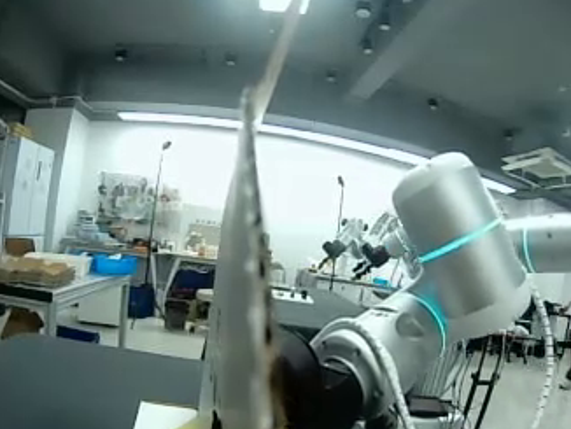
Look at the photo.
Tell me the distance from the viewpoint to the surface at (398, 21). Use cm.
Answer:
Roughly 278.1 cm from the viewpoint.
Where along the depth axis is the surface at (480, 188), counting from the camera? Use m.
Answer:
I'd say 0.364 m.
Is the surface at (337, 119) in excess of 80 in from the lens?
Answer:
Yes
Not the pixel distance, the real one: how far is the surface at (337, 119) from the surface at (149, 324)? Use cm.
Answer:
Somewhere around 335.9 cm.
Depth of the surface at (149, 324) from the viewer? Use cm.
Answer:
The depth is 353.1 cm.
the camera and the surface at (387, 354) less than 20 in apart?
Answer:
Yes
